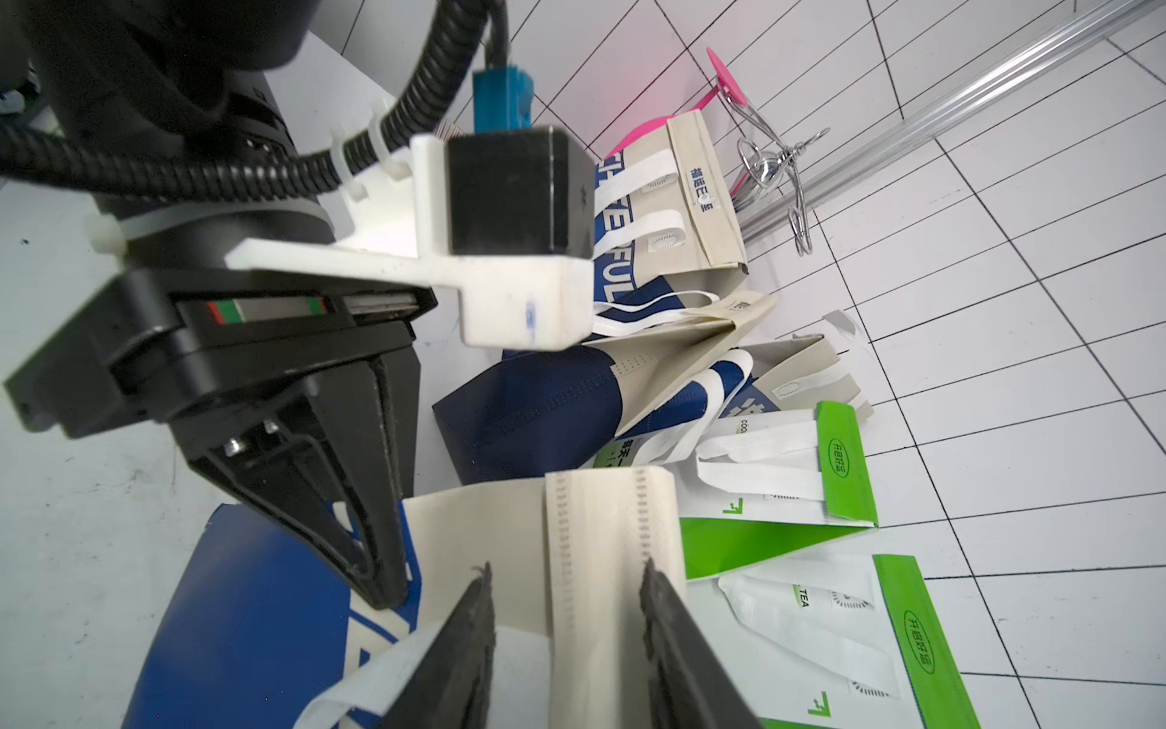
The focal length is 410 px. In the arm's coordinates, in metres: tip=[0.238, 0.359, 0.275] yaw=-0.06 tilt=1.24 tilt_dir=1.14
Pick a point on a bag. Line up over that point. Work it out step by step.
Bag: at (823, 633)
Going straight down, the gripper lands at: (547, 599)
Gap right in the picture ≈ 0.347 m
Gap up in the picture ≈ 0.012 m (measured in the arm's xy plane; from this camera angle, the point appears below the landing spot)
Picture right, in the arm's axes = (cos(yaw), sin(yaw)) = (cos(-0.06), sin(-0.06)) = (0.998, -0.060)
Picture up, in the arm's axes = (-sin(yaw), cos(yaw)) = (0.060, 0.998)
Move = gap right · picture right + gap up · picture up = 0.347 · (0.998, -0.060) + 0.012 · (0.060, 0.998) = (0.347, -0.009) m
New position = tip + move = (0.238, 0.359) + (0.347, -0.009) = (0.585, 0.350) m
Distance to move = √(0.347² + (-0.009)²) = 0.347 m
Lined up already (within 0.02 m)? 0.347 ≥ 0.02, so no
